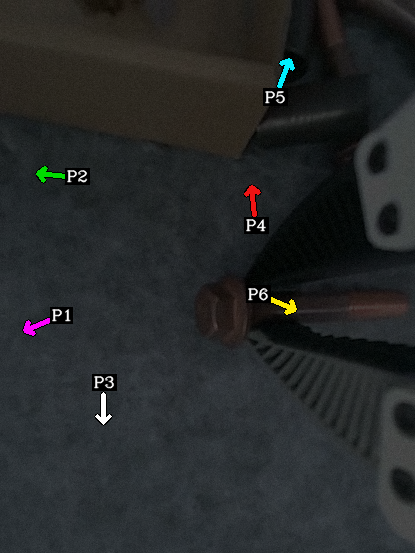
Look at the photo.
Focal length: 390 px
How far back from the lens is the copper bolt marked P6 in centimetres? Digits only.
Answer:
11.8
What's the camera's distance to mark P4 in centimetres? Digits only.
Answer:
12.8
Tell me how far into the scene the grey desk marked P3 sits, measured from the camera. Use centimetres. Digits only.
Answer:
11.3
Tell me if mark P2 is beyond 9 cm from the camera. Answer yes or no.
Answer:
yes
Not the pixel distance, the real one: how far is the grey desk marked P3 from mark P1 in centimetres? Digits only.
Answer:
3.4
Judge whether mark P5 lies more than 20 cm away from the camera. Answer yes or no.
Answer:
no
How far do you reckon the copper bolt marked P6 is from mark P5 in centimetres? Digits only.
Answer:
8.2
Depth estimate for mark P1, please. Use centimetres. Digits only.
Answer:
11.0
